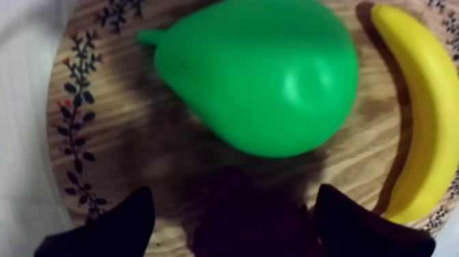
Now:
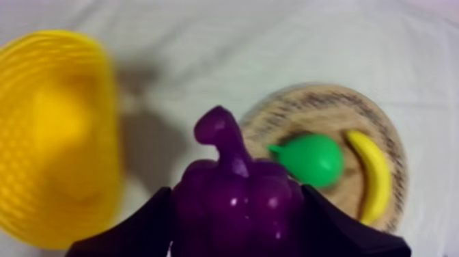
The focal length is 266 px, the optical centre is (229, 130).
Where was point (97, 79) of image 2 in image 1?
out of view
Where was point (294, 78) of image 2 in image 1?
out of view
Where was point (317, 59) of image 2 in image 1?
out of view
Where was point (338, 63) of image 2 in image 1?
out of view
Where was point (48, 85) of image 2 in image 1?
out of view
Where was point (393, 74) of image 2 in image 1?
out of view
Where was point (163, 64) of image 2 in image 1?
out of view
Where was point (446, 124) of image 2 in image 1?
out of view
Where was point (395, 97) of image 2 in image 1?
out of view
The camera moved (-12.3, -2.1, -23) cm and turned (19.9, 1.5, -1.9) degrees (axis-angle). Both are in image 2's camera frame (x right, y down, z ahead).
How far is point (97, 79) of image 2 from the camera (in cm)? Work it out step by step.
Match in image 1: out of view, so can't triangulate
Estimated depth: about 32.6 cm
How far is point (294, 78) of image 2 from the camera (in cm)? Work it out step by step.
Match in image 1: out of view, so can't triangulate
Estimated depth: about 38.0 cm
